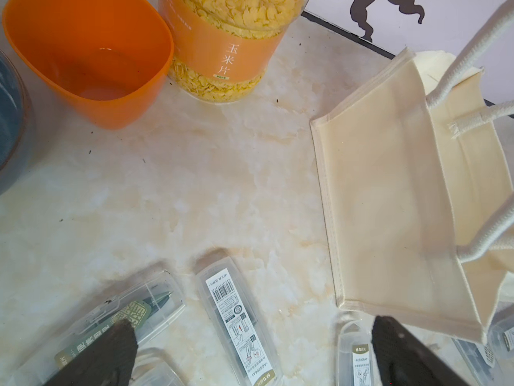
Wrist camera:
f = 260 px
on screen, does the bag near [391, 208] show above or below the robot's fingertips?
The bag near [391, 208] appears above the robot's fingertips in the picture.

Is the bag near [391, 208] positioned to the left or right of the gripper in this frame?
Should be right.

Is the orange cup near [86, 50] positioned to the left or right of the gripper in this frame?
Should be left.

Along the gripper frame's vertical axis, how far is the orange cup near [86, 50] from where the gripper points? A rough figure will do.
Move 9 centimeters up.

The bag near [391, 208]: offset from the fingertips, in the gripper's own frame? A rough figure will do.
Shift 14 centimeters right, 5 centimeters down and 16 centimeters forward.

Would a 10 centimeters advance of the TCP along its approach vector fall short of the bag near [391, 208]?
Yes.

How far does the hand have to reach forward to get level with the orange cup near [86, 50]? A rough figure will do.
24 centimeters.

